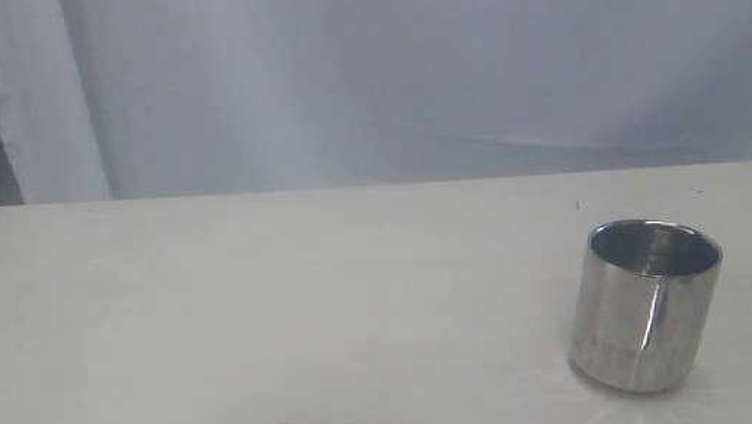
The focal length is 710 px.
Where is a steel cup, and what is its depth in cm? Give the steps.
Pixel: (645, 303)
Opposite edges: (624, 390), (660, 222)
Size in pixels = √((660 − 624)² + (390 − 222)²) = 172 px
True size ≈ 10.0 cm
Depth = focal length × true size ÷ size in pixels = 710 × 10.0 ÷ 172 = 41.3 cm
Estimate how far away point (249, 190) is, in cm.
87.1
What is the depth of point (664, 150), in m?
0.843
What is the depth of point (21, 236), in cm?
64.5
